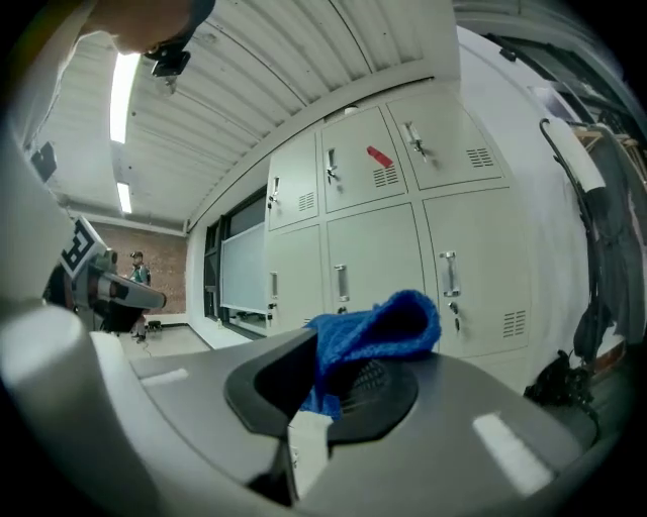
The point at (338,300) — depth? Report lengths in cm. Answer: roughly 45.8 cm
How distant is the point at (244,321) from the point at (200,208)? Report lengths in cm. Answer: roughly 206.7 cm
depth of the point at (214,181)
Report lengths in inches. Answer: roughly 72.4 in
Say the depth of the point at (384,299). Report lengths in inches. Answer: roughly 15.6 in
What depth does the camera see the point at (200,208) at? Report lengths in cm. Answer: roughly 217.9 cm
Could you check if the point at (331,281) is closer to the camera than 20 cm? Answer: no
